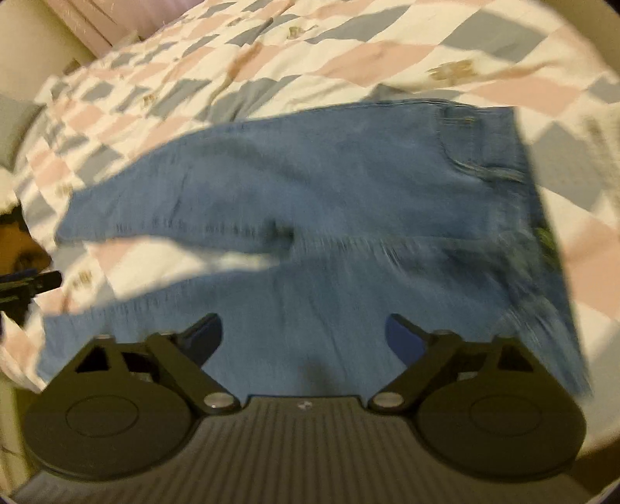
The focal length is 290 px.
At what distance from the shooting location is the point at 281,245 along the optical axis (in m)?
0.292

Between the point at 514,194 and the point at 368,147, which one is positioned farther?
the point at 368,147

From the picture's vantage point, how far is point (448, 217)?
0.869 feet

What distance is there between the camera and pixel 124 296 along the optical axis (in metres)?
0.369

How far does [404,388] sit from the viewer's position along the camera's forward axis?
0.061m

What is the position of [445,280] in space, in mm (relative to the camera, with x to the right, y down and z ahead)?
(127, 30, 239)

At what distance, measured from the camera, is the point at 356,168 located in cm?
30.6

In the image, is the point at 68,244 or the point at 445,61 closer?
the point at 445,61

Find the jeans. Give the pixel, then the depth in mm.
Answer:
(348,182), 297 mm

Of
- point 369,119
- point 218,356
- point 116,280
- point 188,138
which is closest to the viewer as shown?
point 218,356

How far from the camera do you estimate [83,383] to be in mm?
51

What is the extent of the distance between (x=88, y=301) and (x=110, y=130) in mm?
500

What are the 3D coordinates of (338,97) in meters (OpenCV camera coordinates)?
(0.050, -0.227, 0.392)

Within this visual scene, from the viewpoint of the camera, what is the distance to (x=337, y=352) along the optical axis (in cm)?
24.6

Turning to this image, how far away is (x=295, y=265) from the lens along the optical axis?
267 mm

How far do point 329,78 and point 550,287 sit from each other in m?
0.424

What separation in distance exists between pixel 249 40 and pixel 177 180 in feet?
1.306

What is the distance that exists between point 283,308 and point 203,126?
1.228ft
